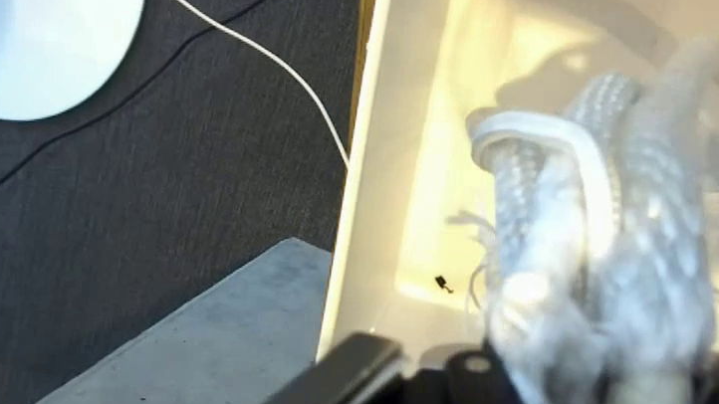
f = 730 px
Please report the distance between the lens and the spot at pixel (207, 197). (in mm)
1358 mm
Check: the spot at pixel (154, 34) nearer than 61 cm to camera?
no
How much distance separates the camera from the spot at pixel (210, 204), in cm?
136.0 cm
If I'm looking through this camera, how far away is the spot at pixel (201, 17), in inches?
51.0 in
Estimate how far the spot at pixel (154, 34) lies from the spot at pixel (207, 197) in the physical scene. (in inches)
11.7 in
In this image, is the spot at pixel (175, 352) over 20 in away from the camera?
yes
